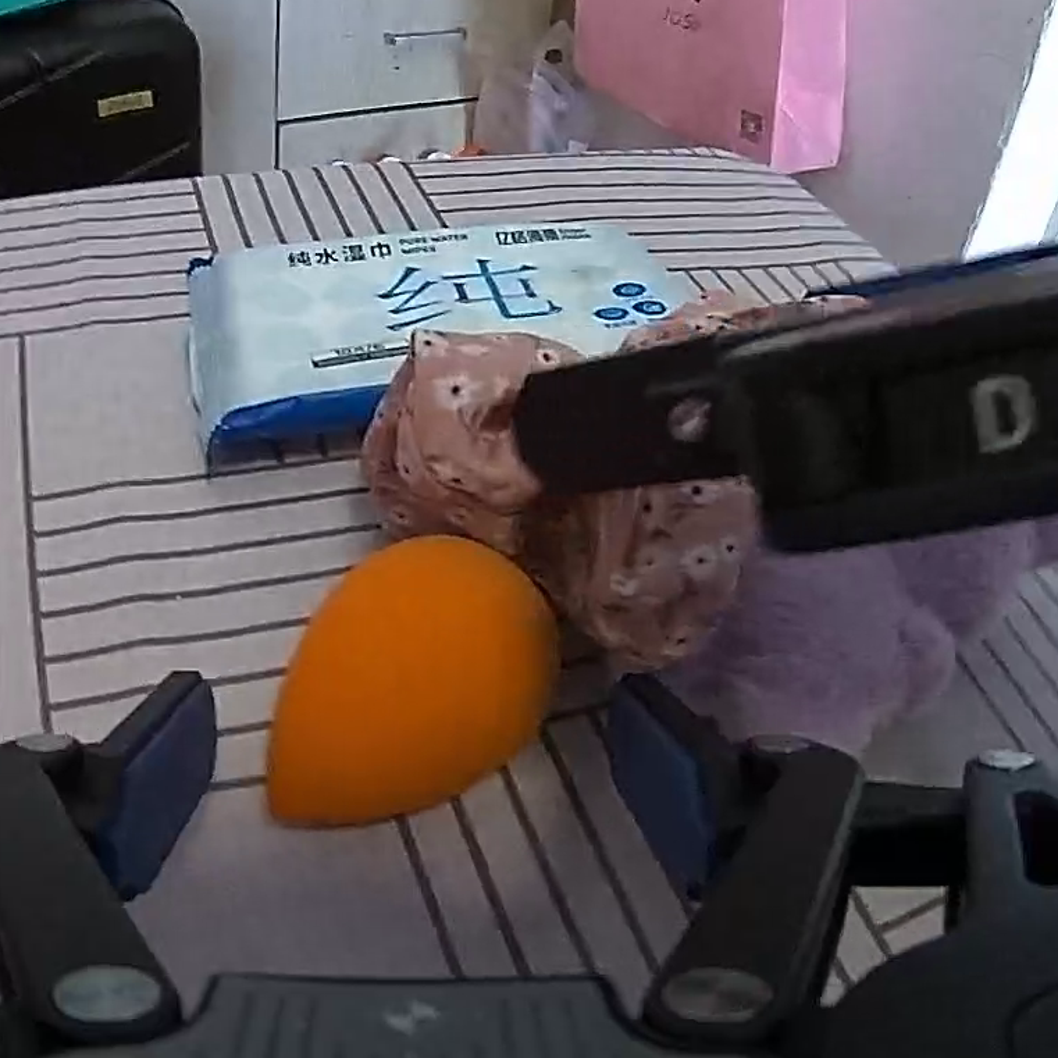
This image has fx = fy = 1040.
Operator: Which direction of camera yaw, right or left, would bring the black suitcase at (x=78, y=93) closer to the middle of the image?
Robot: Left.
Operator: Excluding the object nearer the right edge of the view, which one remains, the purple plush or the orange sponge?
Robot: The orange sponge.
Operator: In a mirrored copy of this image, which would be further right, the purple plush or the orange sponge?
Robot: The orange sponge.
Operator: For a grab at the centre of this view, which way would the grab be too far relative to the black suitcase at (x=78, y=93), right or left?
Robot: Right.
